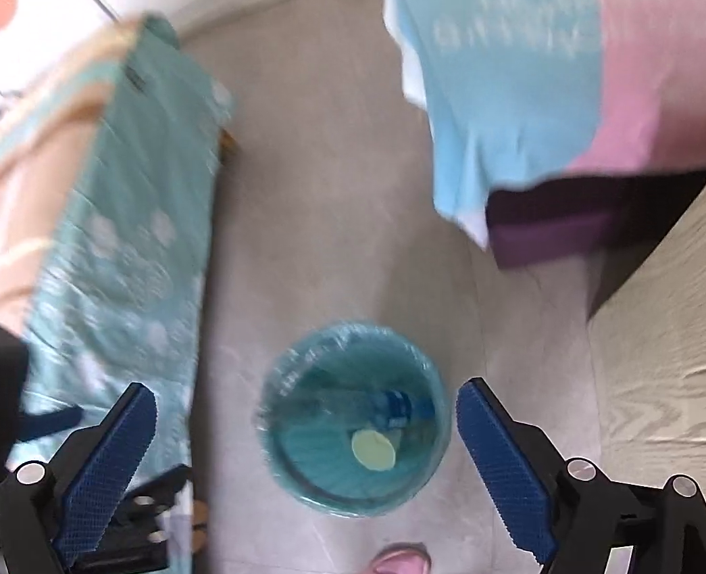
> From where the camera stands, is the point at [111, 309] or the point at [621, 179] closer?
The point at [621, 179].
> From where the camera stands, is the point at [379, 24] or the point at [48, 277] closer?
The point at [48, 277].
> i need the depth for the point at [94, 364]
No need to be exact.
51 cm.
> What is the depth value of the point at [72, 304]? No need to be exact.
49 cm.
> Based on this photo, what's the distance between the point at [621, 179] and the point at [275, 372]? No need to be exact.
52 cm.
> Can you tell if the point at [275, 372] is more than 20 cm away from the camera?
Yes.
